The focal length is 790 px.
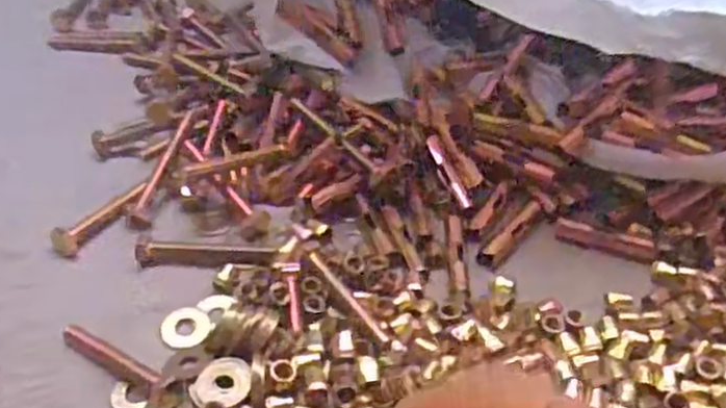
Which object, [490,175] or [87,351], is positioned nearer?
[87,351]

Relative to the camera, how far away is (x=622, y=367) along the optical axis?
31.4 cm

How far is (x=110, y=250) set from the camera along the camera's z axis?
0.380 m

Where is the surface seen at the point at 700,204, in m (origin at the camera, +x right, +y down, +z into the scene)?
(0.161, 0.000, 0.374)

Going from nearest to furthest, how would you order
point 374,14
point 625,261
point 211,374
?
point 211,374 → point 625,261 → point 374,14

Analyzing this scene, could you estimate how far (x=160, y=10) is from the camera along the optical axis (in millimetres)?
506

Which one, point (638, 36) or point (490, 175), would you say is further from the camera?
point (490, 175)

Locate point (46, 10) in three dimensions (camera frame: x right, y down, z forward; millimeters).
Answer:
(-209, -127, 523)

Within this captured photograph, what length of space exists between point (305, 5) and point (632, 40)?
0.203m

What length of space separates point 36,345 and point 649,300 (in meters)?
0.264

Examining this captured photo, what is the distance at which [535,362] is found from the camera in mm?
312

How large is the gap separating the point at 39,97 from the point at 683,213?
0.357 metres

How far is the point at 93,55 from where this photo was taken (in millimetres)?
484

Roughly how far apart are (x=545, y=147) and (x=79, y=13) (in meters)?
0.320

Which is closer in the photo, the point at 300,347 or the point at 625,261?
the point at 300,347

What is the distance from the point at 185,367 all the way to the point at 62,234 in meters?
0.097

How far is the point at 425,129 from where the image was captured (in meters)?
0.412

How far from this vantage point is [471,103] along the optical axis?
1.392 ft

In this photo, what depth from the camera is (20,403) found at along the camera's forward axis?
0.313m

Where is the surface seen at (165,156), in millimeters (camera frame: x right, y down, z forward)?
(-98, -24, 394)

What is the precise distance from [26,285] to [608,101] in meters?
0.297

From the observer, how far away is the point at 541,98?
1.372 feet

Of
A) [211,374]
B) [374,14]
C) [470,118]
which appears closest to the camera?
[211,374]
